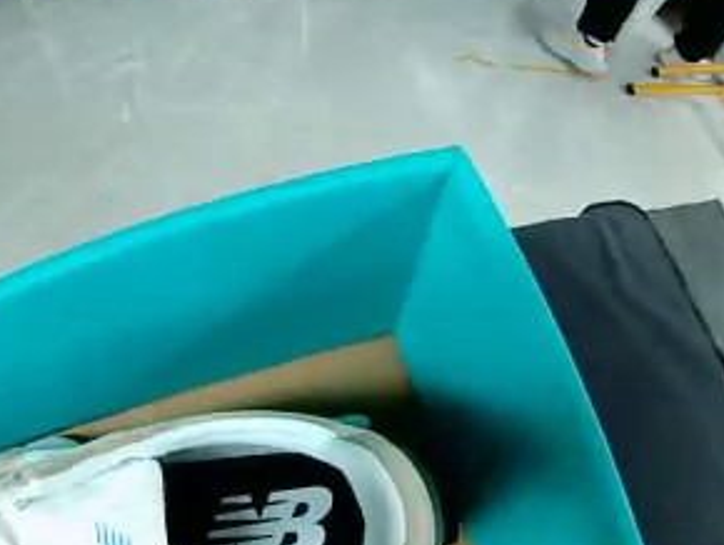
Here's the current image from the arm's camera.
| the spot at pixel (622, 151) z-depth | 1.443 meters |
| camera range to the spot at pixel (393, 356) | 0.267 meters |
| the spot at pixel (622, 283) distance from lens | 0.312 meters |
| depth at the spot at pixel (622, 398) | 0.276 meters |
| depth to the spot at pixel (245, 156) | 1.292 meters |
| depth of the spot at pixel (378, 408) | 0.254 meters |
